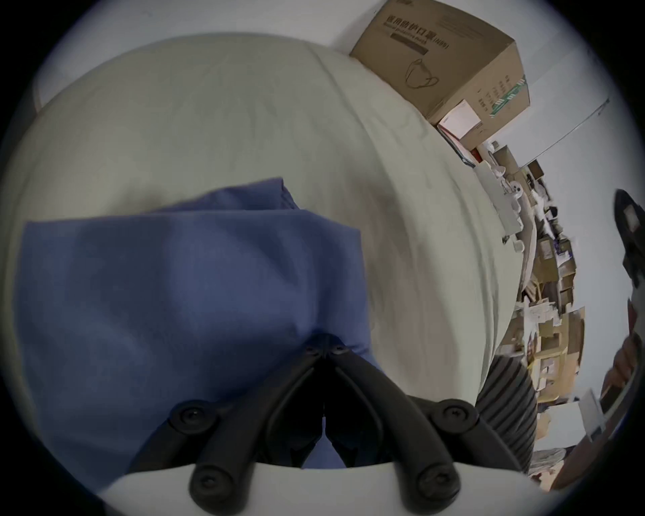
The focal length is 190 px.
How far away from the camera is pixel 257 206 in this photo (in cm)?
11.3

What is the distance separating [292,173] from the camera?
0.434 feet

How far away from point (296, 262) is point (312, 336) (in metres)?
0.043

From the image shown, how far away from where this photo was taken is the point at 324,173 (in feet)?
0.479

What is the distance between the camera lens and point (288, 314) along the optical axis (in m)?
0.099

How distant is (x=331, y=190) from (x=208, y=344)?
0.131 metres

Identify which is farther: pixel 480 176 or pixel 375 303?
pixel 480 176

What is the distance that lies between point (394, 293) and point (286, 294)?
0.276 feet

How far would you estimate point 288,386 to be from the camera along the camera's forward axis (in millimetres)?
62

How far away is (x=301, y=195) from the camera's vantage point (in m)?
0.129

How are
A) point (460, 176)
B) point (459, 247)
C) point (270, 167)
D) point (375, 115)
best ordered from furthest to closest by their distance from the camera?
point (460, 176), point (375, 115), point (459, 247), point (270, 167)

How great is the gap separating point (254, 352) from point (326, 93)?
0.325 meters

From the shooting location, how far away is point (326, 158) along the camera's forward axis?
0.154 metres

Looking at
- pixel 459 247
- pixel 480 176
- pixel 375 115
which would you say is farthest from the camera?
pixel 480 176

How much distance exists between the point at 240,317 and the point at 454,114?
794 millimetres

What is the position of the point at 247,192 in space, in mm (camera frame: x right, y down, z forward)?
(-49, -43, 112)

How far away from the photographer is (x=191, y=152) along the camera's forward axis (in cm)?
10.3

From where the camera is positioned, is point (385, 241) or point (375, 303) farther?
point (385, 241)

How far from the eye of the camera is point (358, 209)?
0.486ft

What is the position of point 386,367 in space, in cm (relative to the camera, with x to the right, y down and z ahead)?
(4.6, 7.9, 11.9)

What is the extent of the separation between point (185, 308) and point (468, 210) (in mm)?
410

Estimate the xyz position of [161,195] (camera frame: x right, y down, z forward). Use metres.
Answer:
(-0.100, -0.040, 0.086)

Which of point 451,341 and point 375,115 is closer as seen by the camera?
point 451,341
